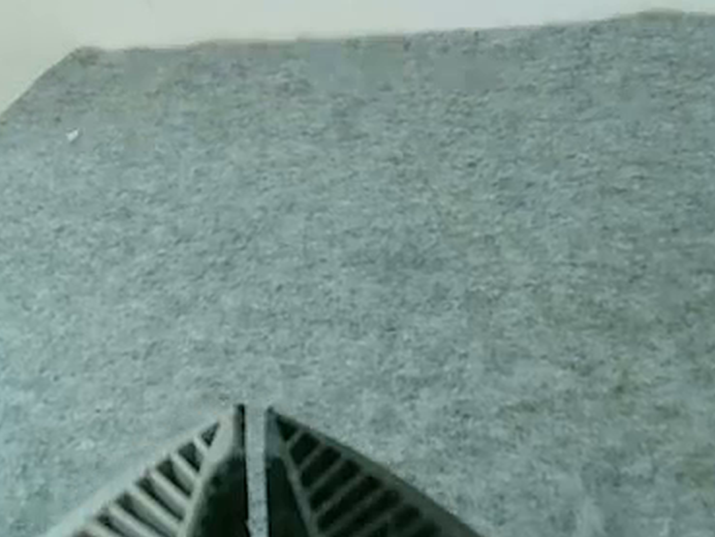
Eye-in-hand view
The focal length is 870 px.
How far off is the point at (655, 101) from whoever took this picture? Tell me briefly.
The depth is 383mm.
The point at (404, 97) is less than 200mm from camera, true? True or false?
false
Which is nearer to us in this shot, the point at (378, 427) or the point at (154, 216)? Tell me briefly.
The point at (378, 427) sits closer.
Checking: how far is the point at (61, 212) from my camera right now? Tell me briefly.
431mm, roughly.
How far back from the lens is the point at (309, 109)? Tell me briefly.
451mm from the camera.
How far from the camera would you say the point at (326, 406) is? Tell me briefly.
It's roughly 290mm from the lens.
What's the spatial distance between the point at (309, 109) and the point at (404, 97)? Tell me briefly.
Roughly 50mm in a straight line.
